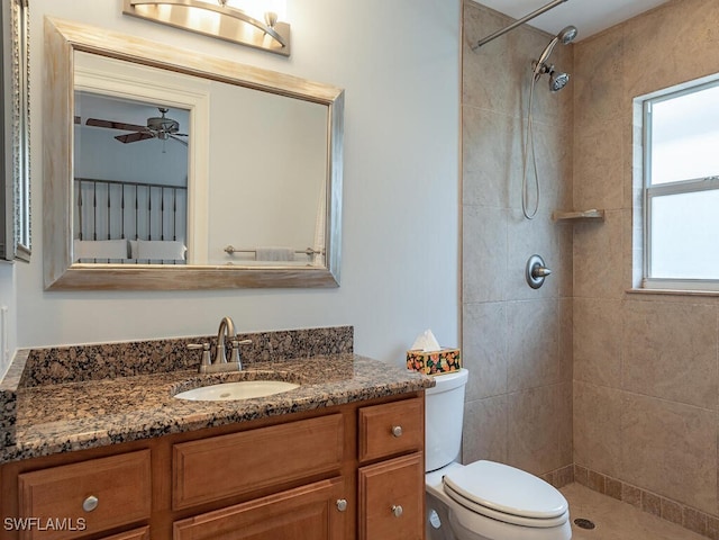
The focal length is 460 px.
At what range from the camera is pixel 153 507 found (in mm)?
1034

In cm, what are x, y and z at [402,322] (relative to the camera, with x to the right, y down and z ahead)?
(19, 23, 207)

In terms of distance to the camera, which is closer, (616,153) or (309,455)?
(309,455)

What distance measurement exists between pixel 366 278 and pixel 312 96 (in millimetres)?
762

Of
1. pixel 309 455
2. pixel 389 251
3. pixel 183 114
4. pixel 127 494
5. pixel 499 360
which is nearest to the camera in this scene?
pixel 127 494

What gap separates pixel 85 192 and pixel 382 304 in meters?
1.18

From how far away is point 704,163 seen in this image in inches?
89.4

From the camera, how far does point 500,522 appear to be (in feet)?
5.00

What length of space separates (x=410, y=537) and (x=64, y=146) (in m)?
1.59

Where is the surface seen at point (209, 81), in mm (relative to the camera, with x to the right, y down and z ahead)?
(-525, -659, 1622)

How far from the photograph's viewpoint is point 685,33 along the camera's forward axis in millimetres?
2219

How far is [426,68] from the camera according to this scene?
2.13m

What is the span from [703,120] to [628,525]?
2.02 m

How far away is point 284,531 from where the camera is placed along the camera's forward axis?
1204 mm

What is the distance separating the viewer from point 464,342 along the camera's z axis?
7.43 ft

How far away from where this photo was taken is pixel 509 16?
2402 mm

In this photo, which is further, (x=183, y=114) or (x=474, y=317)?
(x=474, y=317)

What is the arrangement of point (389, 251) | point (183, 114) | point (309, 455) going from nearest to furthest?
point (309, 455) < point (183, 114) < point (389, 251)

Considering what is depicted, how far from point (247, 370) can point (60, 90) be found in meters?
1.03

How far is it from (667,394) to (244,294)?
6.94 feet

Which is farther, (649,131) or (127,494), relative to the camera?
(649,131)

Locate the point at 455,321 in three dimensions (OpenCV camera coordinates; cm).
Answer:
(47, 25, 224)

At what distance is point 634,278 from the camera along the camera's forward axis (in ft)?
8.06
